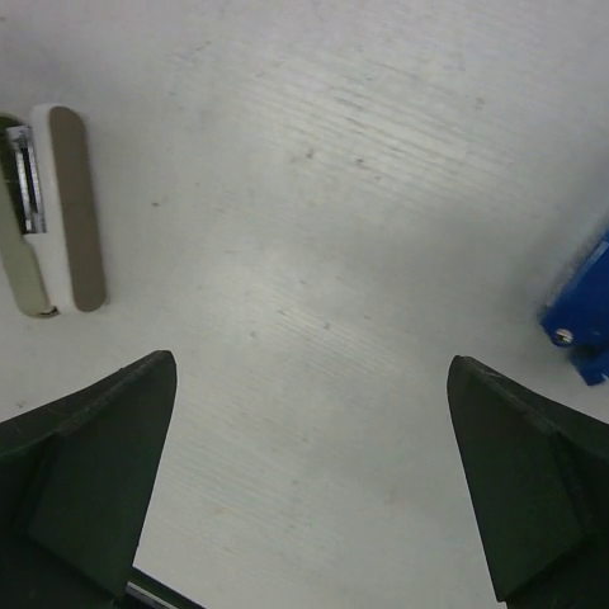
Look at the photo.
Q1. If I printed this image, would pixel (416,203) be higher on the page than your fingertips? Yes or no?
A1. Yes.

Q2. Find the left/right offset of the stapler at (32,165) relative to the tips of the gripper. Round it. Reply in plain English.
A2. Measured sideways from the fingers, the position of the stapler at (32,165) is 14 cm left.

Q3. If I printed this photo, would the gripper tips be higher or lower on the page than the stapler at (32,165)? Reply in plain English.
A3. The gripper tips are lower in the photo.

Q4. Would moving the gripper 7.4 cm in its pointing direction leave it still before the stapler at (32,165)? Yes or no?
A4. Yes

